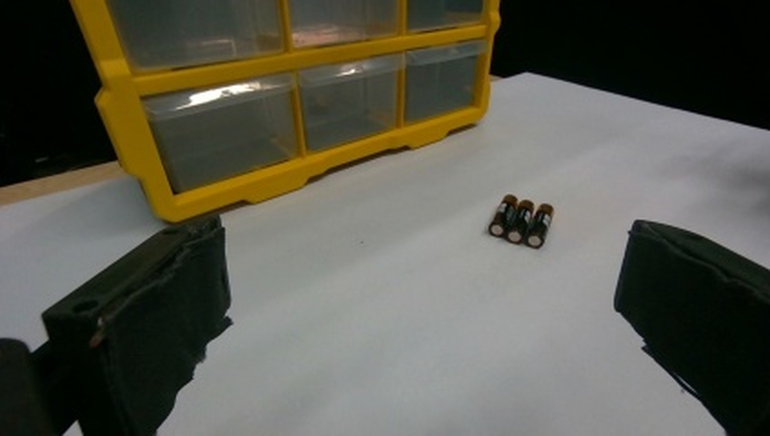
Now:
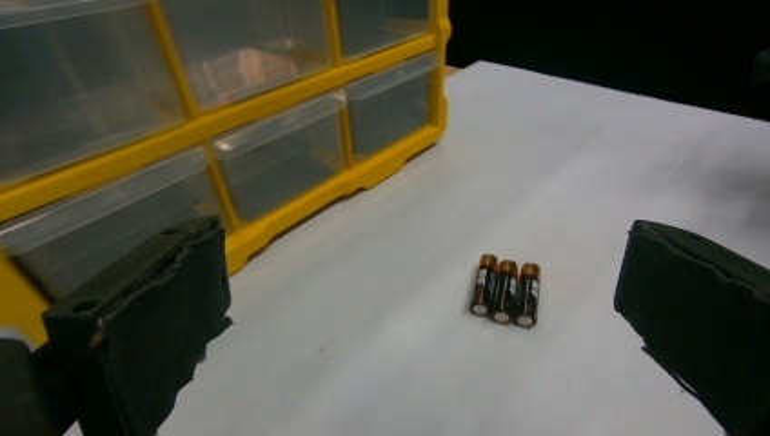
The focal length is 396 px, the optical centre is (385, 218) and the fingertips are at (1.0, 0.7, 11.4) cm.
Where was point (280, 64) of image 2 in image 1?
[355, 33]
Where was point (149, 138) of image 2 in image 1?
[256, 58]
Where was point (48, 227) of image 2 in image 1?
[178, 107]
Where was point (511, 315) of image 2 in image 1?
[523, 235]
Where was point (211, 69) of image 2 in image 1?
[302, 31]
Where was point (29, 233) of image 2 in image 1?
[166, 108]
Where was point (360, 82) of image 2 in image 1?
[419, 52]
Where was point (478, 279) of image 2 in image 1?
[498, 209]
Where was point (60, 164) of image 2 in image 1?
[195, 63]
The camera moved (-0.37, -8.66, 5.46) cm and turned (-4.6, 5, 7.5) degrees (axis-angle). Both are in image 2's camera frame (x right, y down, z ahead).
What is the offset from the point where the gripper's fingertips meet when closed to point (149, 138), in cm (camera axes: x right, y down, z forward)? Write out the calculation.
Same point in image 1: (256, 58)
Lens distortion: small
With the camera's turn undone = (256, 58) rotated by (4.6, -5, -7.5) degrees = (187, 35)
Disparity in y = 35 − 138 = -103 px
Pixels from centre = 35 − 218 = -183 px
Depth = (focal length × move down − pixels from centre × move ahead) ÷ disparity = (396 × (-8.66) − (-183) × 5.46) ÷ (-103) = (-3429.36 − (-999.18)) ÷ (-103) = -2430.18 ÷ (-103) = 23.6 cm
Right of the camera = (x − centre x) × depth ÷ focal length = (149 − 385) × 23.6 ÷ 396 = -14.1 cm
Down from the camera = (y − centre y) × depth ÷ focal length = (138 − 218) × 23.6 ÷ 396 = -4.8 cm
From the fingertips = (right, down, depth) − fingertips = (-14.1, -4.8, 23.6) − (1.0, 0.7, 11.4) = (-15.1, -5.5, 12.2) cm
Between the fingers? no
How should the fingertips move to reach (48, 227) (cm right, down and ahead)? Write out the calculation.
Same point in image 1: (178, 107)
Lens distortion: small
With the camera's turn undone = (178, 107) rotated by (4.6, -5, -7.5) degrees = (110, 98)
Disparity in y = 98 − 227 = -129 px
Pixels from centre = 98 − 218 = -120 px
Depth = (focal length × move down − pixels from centre × move ahead) ÷ disparity = (396 × (-8.66) − (-120) × 5.46) ÷ (-129) = (-3429.36 − (-655.2)) ÷ (-129) = -2774.16 ÷ (-129) = 21.5 cm
Right of the camera ≈ -18.5 cm
Down from the camera ≈ 0.5 cm
From the fingertips = (right, down, depth) − fingertips = (-18.5, 0.5, 21.5) − (1.0, 0.7, 11.4) = (-19.5, -0.2, 10.1) cm
Between the fingers? no
